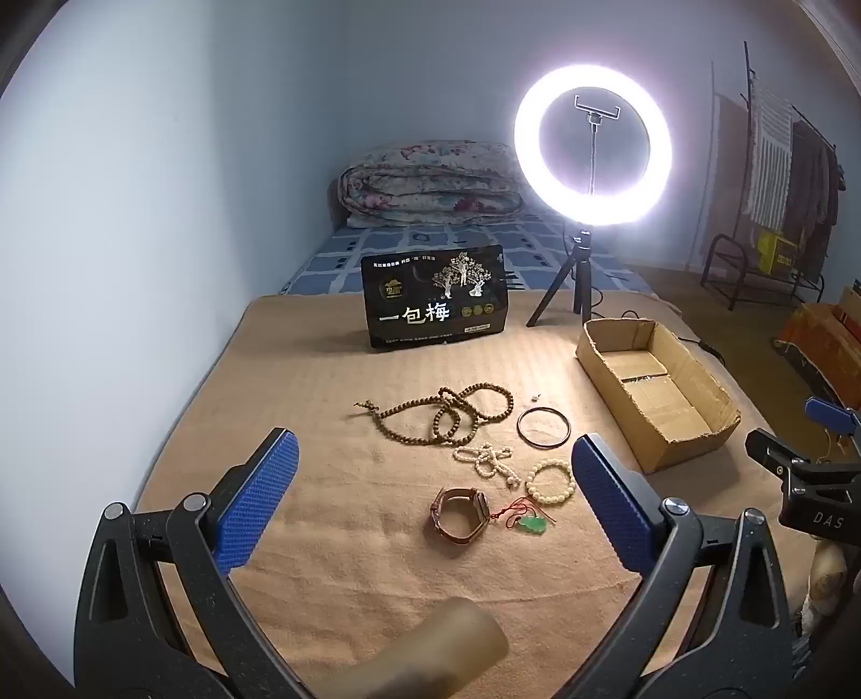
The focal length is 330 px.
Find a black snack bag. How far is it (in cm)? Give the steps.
Pixel: (423, 297)
Edges: (364, 303), (507, 288)
Apparent size = √((507 - 364)² + (303 - 288)²) = 144 px
Actual size ≈ 24.0 cm
Depth = focal length × actual size / apparent size = 330 × 24.0 / 144 = 55.0 cm
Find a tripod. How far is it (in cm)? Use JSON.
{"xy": [578, 258], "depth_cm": 51.8}
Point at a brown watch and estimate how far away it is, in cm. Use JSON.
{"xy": [471, 493], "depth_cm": 31.7}
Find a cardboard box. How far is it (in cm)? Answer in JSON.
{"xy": [671, 408], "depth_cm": 40.0}
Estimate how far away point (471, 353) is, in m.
0.540
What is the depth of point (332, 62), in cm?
97.4
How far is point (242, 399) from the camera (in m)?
0.443
